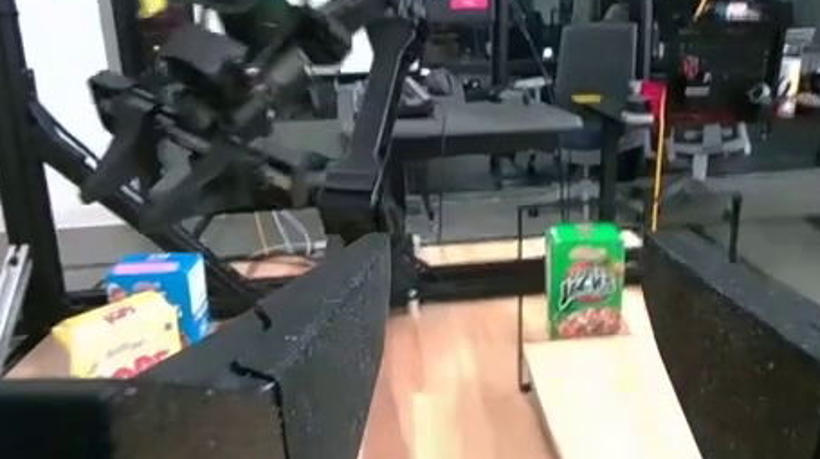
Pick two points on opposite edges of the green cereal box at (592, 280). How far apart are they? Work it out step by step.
Real size ~ 7.8 cm
Edge pixels: (546, 280), (622, 280)
Size in pixels = 622 - 546 = 76 px
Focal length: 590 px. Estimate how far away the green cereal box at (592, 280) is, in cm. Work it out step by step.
Depth = focal length * real size / size in pixels = 590 * 7.8 / 76 = 60.6 cm
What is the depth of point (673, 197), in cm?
370.0
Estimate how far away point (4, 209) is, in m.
0.616
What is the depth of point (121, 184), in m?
0.433
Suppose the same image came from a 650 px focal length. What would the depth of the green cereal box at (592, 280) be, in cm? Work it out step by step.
Depth = focal length * real size / size in pixels = 650 * 7.8 / 76 = 66.7 cm
